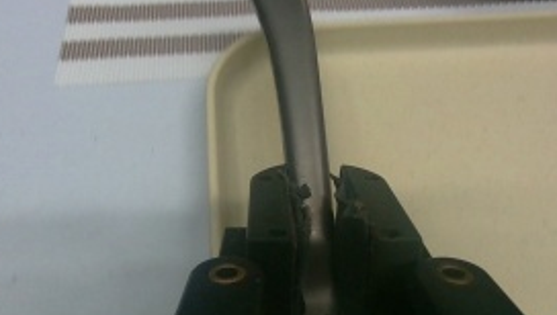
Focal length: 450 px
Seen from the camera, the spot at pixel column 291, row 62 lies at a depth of 128 mm.
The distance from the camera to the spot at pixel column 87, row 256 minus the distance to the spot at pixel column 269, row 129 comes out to -26 mm.
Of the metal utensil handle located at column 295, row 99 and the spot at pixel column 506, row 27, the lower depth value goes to the metal utensil handle located at column 295, row 99.
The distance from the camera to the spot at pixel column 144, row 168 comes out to 155 mm.
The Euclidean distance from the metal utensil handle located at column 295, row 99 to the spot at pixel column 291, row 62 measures 13 mm.
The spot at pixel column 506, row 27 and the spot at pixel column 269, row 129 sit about 107 mm from each other.
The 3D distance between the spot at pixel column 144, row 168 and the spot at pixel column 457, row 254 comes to 107 mm.
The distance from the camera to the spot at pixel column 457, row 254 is 136 mm.
